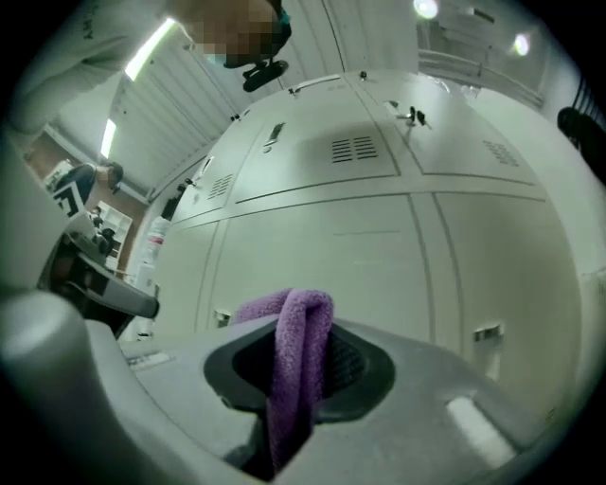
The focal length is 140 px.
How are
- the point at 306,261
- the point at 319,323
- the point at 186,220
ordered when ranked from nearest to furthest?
the point at 319,323
the point at 306,261
the point at 186,220

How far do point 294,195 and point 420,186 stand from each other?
161 mm

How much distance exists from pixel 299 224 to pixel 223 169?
1.043 feet

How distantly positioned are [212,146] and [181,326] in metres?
2.738

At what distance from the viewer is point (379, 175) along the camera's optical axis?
0.159 m

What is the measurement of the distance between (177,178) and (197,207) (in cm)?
349.7

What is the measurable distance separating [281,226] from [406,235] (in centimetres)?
14.1

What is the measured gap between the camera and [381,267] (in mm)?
121

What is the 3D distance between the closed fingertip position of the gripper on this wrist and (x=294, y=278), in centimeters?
4.2

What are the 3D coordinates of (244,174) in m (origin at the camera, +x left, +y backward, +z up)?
(0.125, -0.270, 0.141)

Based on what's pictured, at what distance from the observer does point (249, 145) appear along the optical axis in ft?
1.101

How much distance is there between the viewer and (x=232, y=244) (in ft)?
0.656

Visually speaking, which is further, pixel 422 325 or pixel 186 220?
pixel 186 220

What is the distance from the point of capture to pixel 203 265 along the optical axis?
0.209 meters

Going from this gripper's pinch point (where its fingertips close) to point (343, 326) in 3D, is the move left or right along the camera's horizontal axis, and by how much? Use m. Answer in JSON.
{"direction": "right", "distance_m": 0.030}

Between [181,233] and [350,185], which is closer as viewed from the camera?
[350,185]

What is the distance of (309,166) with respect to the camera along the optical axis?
0.209 meters

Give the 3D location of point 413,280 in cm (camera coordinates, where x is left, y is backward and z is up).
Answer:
(-9.6, -10.6, -3.4)

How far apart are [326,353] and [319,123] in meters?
0.380

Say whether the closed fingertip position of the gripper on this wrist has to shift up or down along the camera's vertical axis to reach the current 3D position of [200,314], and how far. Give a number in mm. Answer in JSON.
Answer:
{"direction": "down", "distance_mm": 55}

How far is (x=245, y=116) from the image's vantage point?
0.555 metres

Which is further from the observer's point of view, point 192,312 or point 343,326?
point 192,312

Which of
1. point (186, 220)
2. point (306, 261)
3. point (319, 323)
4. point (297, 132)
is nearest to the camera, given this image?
point (319, 323)

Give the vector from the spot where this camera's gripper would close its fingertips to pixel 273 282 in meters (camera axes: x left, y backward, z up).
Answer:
(0.028, -0.046, 0.008)

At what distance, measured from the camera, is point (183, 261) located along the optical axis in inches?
9.44

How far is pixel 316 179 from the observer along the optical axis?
19.2cm

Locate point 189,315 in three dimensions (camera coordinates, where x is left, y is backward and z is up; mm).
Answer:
(187, -181, -120)
